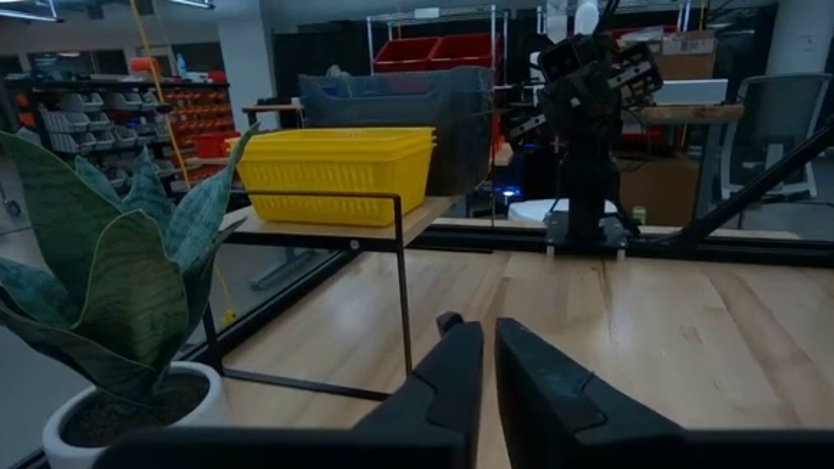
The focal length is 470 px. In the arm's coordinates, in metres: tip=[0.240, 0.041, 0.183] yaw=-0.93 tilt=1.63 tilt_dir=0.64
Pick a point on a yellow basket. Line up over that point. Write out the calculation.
Yellow basket: at (320, 159)
Going straight down, the gripper lands: below the image
Error right in the image ≈ -0.113 m
Error up in the image ≈ 0.270 m
Image right, in the arm's axes = (cos(yaw), sin(yaw)) = (cos(-0.93), sin(-0.93)) = (0.598, -0.802)
Image up, in the arm's axes = (-sin(yaw), cos(yaw)) = (0.802, 0.598)
Move = error right × image right + error up × image up = -0.113 × (0.598, -0.802) + 0.270 × (0.802, 0.598) = (0.149, 0.252) m
Goal = tip + move = (0.240, 0.041) + (0.149, 0.252) = (0.389, 0.293) m
Distance to move = √(0.149² + 0.252²) = 0.293 m
Lined up already (within 0.02 m)? 0.293 ≥ 0.02, so no
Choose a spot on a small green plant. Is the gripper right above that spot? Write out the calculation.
Small green plant: at (106, 313)
Going straight down, the gripper lands: below the image
Error right in the image ≈ -0.181 m
Error up in the image ≈ 0.112 m
Image right, in the arm's axes = (cos(yaw), sin(yaw)) = (cos(-0.93), sin(-0.93)) = (0.598, -0.802)
Image up, in the arm's axes = (-sin(yaw), cos(yaw)) = (0.802, 0.598)
Move = error right × image right + error up × image up = -0.181 × (0.598, -0.802) + 0.112 × (0.802, 0.598) = (-0.018, 0.212) m
Goal = tip + move = (0.240, 0.041) + (-0.018, 0.212) = (0.222, 0.253) m
Distance to move = √((-0.018)² + 0.212²) = 0.213 m
Lined up (within 0.02 m)? 0.213 ≥ 0.02, so no
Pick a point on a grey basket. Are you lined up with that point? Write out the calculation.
Grey basket: at (425, 99)
Going straight down, the gripper lands: below the image
Error right in the image ≈ -0.036 m
Error up in the image ≈ 0.390 m
Image right, in the arm's axes = (cos(yaw), sin(yaw)) = (cos(-0.93), sin(-0.93)) = (0.598, -0.802)
Image up, in the arm's axes = (-sin(yaw), cos(yaw)) = (0.802, 0.598)
Move = error right × image right + error up × image up = -0.036 × (0.598, -0.802) + 0.390 × (0.802, 0.598) = (0.291, 0.262) m
Goal = tip + move = (0.240, 0.041) + (0.291, 0.262) = (0.531, 0.303) m
Distance to move = √(0.291² + 0.262²) = 0.392 m
Lined up (within 0.02 m)? 0.392 ≥ 0.02, so no
